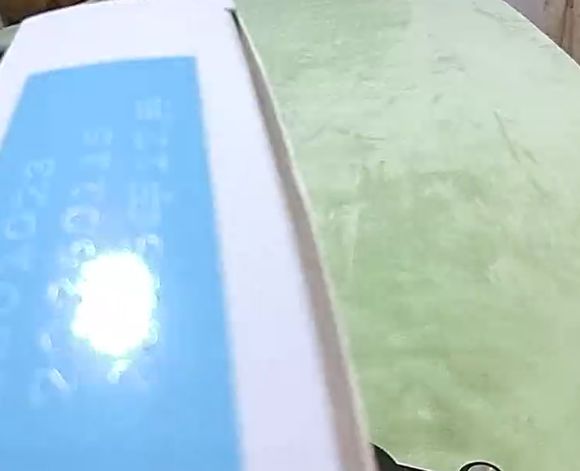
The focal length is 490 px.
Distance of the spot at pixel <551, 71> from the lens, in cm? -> I'd say 52.4 cm.
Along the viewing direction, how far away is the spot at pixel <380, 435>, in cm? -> About 18.7 cm.
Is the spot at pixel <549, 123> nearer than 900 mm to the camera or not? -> Yes.
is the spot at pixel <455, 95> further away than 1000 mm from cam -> No.
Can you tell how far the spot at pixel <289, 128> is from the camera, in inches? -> Somewhere near 17.4 in.
